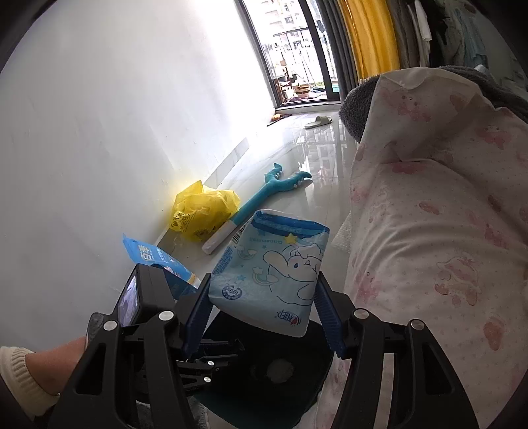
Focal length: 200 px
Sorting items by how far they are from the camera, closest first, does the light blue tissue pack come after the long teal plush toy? no
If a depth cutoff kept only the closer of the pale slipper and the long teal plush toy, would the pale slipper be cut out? yes
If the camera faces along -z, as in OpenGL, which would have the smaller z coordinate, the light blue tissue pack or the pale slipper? the pale slipper
